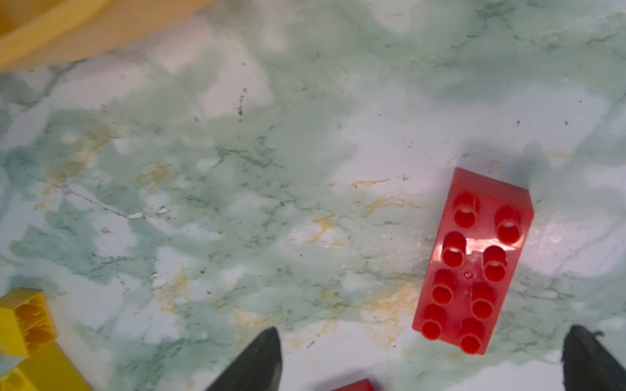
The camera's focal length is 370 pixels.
Tell me the distance from the viewpoint to pixel column 132, row 62. [cm]
=> approx. 19.4 centimetres
Which one is deeper in the image, pixel column 60, row 10 or pixel column 545, row 283?
=> pixel column 545, row 283
Does pixel column 532, row 74 appear deeper in the image than pixel column 43, row 212? (Y/N)
=> N
For this image, is pixel column 245, row 116 less than 31 centimetres away from the camera? (Y/N)
=> Y
Distance of pixel column 43, row 212 relative to pixel column 60, row 10? [cm]
=> approx. 17.4 centimetres
Say whether pixel column 140, row 97 is located less than 9 centimetres from the camera that shot this. (Y/N)
=> N
